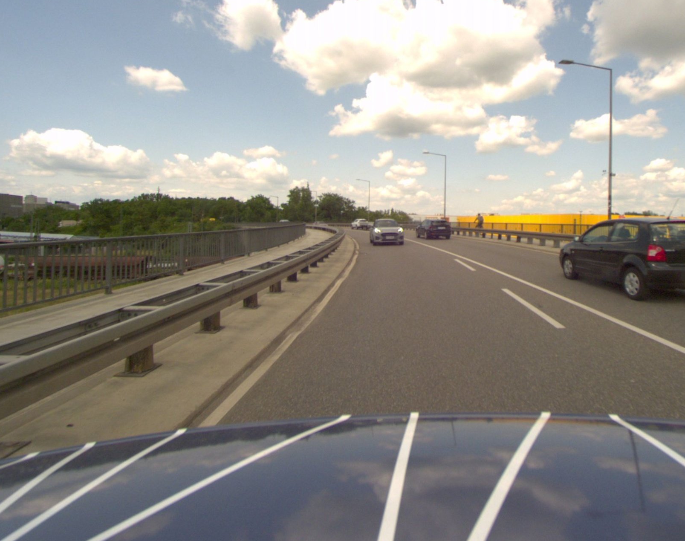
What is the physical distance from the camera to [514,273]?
10.5 metres

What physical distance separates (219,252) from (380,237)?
36.8ft

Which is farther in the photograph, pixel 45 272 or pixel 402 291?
pixel 402 291

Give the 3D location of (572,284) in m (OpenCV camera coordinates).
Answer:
(5.51, 0.40, 8.58)

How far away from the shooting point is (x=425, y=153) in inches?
1603

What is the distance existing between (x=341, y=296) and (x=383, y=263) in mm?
5953

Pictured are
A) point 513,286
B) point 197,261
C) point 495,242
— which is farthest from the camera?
point 495,242

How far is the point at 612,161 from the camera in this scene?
15.6 metres

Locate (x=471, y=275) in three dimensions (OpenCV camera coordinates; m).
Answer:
(3.69, 0.17, 10.64)

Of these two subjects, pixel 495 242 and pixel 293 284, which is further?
pixel 495 242

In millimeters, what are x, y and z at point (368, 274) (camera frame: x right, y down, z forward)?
(857, 125, 11948)

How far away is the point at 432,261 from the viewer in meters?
14.5

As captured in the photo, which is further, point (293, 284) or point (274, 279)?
point (293, 284)

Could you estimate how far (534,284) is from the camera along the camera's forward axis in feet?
29.0

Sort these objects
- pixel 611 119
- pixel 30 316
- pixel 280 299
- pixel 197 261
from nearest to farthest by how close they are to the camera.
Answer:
pixel 30 316
pixel 280 299
pixel 197 261
pixel 611 119

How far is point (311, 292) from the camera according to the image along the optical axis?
8.96 meters

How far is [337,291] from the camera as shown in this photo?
940 cm

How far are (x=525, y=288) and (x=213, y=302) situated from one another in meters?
6.51

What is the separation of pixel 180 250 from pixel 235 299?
5.21 meters

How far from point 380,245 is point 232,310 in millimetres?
17995

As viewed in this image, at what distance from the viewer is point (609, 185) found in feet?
51.7

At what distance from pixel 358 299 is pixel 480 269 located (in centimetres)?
516

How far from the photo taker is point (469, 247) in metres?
19.3
